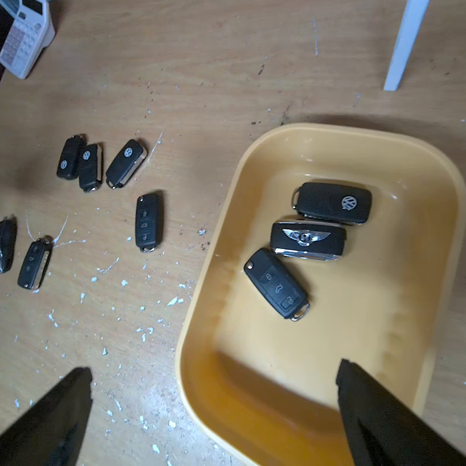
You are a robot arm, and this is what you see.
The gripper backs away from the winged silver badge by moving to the left.
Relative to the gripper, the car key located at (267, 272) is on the right.
